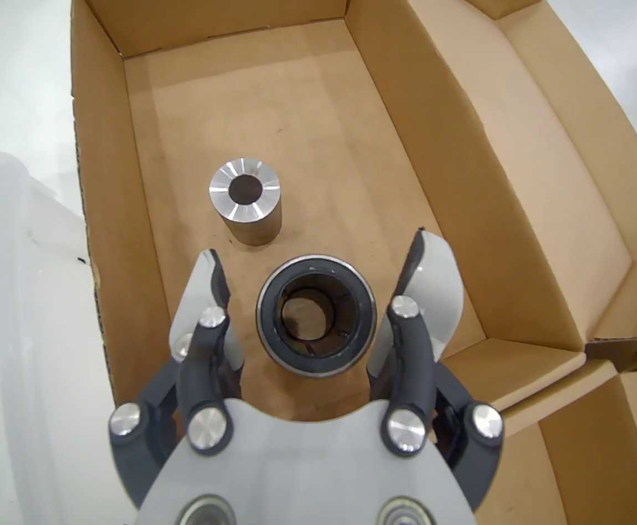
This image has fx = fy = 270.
Q: Looking at this photo, is the box floor at column 343, row 134 or the silver metal cylinder at column 249, row 220 farther from where the picture was taken?
[a] the box floor
[b] the silver metal cylinder
A: [a]
Q: does pixel column 527, row 334 sit further than 7cm away from the lens
[a] No
[b] Yes
A: [b]
Q: From the camera, how far is pixel column 218, row 122?
[a] 19.6cm
[b] 89.3cm
[c] 41.9cm
A: [a]
